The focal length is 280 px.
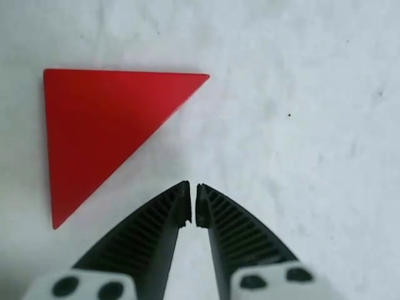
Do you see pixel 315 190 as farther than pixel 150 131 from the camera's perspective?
Yes

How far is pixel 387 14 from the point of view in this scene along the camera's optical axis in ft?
0.474

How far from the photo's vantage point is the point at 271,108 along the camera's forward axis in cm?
14.2

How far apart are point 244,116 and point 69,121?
0.080 meters

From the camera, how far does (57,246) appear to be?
0.439 feet

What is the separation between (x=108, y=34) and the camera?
0.411ft

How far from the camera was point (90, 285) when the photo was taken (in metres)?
0.071

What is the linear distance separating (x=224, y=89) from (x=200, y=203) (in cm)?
5.7

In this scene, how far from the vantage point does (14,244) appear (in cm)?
13.0

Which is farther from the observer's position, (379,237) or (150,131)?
(379,237)

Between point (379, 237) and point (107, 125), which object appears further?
point (379, 237)

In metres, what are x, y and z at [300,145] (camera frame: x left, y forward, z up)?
(-0.049, 0.147, 0.002)

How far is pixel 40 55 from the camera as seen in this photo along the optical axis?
0.400 ft

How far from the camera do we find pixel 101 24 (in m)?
0.124

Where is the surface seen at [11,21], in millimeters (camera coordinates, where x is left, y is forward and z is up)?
(83, 118, 54)

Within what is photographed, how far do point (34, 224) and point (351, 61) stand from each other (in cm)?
17.4

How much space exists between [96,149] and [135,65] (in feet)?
0.138

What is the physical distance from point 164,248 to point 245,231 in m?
0.028

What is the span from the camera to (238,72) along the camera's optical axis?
136 mm

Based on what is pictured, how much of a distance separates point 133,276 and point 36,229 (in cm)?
8.0

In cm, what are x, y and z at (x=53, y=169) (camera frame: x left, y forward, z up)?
(6.6, 12.2, -0.8)
